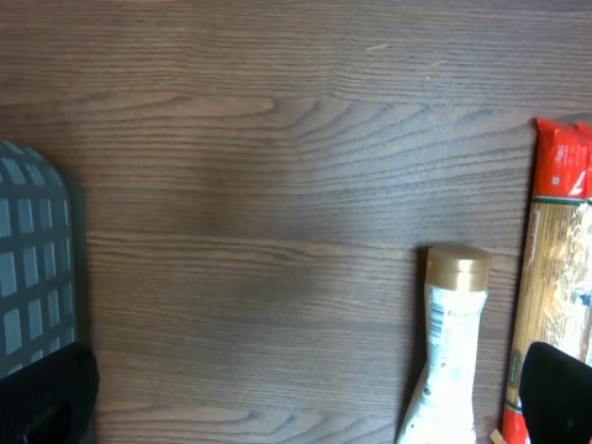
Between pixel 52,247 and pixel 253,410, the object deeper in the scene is pixel 253,410.
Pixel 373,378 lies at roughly 36.9cm from the camera.
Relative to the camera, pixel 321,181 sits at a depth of 35.8cm.
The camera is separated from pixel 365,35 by 34.7cm.
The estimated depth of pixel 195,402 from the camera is 38.2cm.
